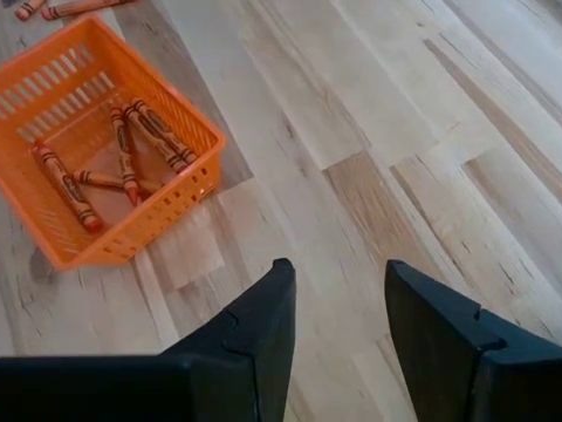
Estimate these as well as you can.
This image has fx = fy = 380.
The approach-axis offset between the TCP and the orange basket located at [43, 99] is 7.3 in.
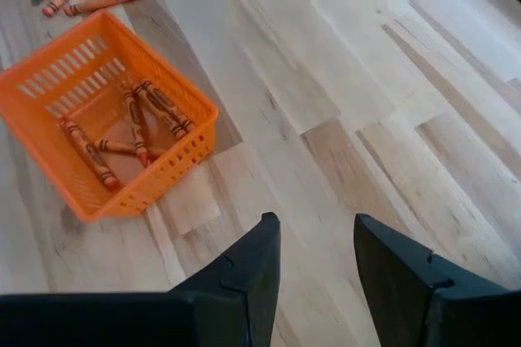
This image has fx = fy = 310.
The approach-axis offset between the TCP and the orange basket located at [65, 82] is 7.1 in.
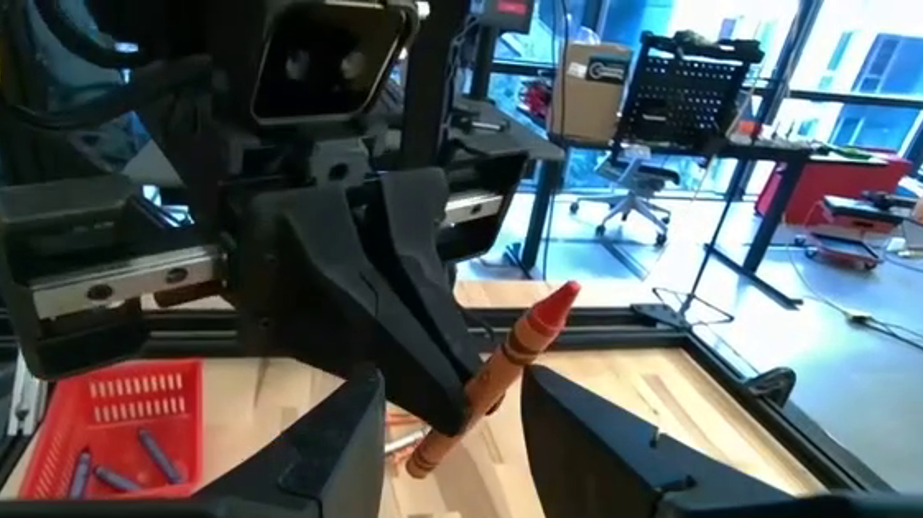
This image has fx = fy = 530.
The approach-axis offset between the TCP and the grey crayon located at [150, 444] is 11.3 in.
